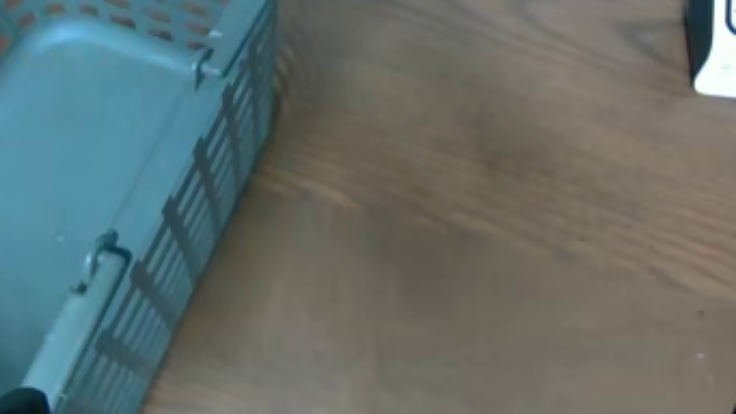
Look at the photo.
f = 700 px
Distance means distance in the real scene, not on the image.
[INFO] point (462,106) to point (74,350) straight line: 43 cm.
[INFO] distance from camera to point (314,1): 67 cm.
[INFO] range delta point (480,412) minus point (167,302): 10 cm.
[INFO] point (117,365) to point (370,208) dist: 26 cm.
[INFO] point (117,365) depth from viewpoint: 38 cm.
